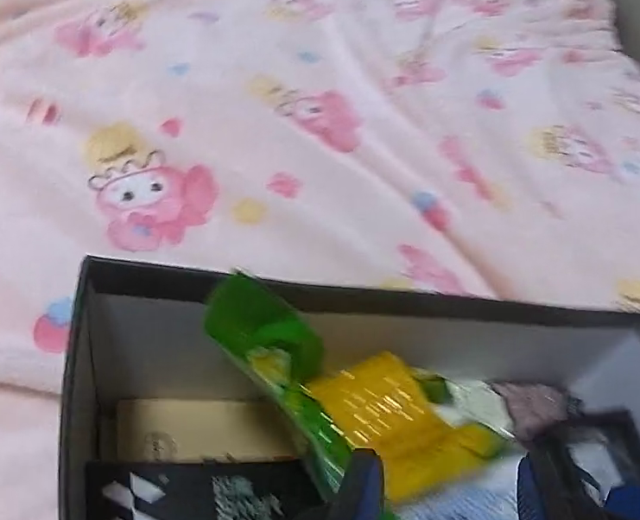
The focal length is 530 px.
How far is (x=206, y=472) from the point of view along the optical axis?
193mm

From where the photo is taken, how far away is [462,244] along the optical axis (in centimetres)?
37.1

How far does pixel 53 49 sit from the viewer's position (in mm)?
371

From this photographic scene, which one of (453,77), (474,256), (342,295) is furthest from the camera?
(453,77)

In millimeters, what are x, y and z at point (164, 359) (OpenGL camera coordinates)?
(-66, -39, -212)

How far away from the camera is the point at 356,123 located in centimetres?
43.0

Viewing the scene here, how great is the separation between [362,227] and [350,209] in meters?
0.02

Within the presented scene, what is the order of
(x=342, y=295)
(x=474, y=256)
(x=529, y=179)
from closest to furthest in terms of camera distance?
(x=342, y=295)
(x=474, y=256)
(x=529, y=179)

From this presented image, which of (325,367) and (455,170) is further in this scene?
(455,170)

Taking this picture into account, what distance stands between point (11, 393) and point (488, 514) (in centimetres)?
23.4

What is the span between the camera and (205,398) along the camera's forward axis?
23.7 centimetres

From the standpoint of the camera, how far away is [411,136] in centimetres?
42.6

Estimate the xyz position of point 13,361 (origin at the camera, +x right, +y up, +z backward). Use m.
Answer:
(-0.150, -0.041, -0.221)

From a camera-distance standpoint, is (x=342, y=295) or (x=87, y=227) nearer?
(x=342, y=295)

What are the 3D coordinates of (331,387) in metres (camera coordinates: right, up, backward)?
(0.004, -0.049, -0.203)

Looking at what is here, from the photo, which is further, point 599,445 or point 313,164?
point 313,164

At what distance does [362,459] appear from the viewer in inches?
4.38

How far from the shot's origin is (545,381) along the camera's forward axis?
0.942ft

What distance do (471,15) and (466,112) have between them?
0.850 ft

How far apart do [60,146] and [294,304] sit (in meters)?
0.22

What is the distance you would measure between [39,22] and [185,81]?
0.531 feet

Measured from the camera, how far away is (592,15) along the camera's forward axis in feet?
2.60

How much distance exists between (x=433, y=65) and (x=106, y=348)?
1.473 ft
